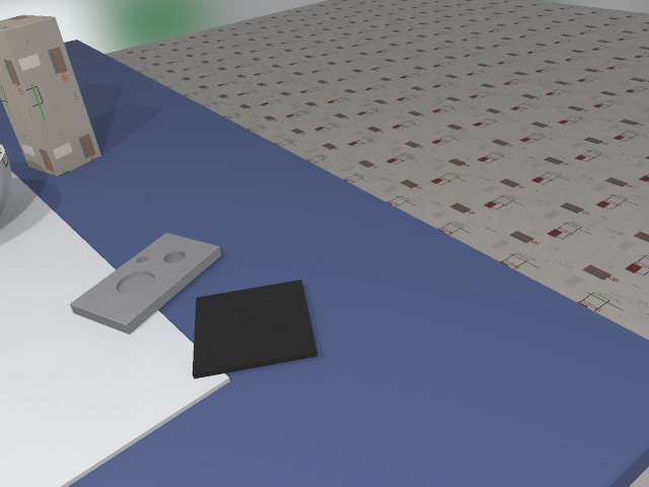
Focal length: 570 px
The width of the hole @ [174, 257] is 16 millimetres.
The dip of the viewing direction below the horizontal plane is 33°.
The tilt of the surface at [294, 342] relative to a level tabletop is 0°.
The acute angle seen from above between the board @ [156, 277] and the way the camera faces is 33°.
